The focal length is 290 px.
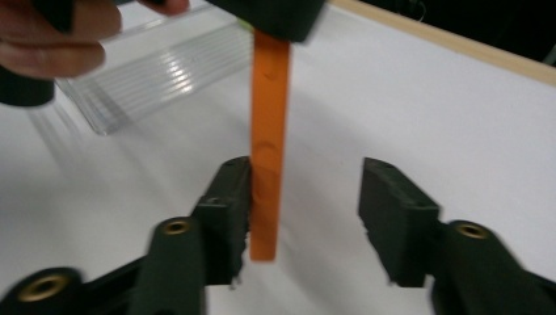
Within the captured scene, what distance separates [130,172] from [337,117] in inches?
7.02

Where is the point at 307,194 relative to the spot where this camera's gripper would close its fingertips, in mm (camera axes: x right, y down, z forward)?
(12, 20, 92)

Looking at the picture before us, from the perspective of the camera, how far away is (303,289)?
0.162 m

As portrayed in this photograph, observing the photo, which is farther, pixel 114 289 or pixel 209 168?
pixel 209 168

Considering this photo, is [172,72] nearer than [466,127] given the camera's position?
No

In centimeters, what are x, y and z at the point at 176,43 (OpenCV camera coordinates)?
(-12.5, -14.0, 34.9)

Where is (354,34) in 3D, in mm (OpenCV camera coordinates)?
(99, -158, 366)

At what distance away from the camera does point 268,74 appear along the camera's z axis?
78 millimetres

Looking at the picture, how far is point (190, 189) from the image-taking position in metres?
0.207

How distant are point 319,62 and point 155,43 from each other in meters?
0.202

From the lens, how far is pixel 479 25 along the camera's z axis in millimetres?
1177

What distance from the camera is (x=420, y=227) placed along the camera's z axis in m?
0.070

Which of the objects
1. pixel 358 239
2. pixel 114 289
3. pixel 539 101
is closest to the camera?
pixel 114 289

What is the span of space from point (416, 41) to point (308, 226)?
297mm

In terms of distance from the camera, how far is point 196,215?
6.8cm

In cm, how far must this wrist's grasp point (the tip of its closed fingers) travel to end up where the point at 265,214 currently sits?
2.5

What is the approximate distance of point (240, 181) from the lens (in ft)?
0.258

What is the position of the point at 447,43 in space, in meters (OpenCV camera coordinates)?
(0.238, -0.159, 0.396)

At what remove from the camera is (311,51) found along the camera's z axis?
1.102ft

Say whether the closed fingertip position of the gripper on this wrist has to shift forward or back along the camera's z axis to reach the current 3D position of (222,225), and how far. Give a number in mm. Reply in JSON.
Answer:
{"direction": "back", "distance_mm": 45}

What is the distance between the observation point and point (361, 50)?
33.9 cm

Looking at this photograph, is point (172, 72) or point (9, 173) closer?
point (9, 173)

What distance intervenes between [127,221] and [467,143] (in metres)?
0.269

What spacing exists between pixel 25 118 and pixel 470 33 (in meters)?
1.521

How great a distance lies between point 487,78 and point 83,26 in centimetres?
35.8

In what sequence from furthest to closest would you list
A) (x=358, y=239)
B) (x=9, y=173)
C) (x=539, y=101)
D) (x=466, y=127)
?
1. (x=539, y=101)
2. (x=466, y=127)
3. (x=9, y=173)
4. (x=358, y=239)

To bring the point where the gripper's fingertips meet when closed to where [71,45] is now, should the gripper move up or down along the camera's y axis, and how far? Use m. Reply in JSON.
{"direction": "up", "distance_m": 0.060}
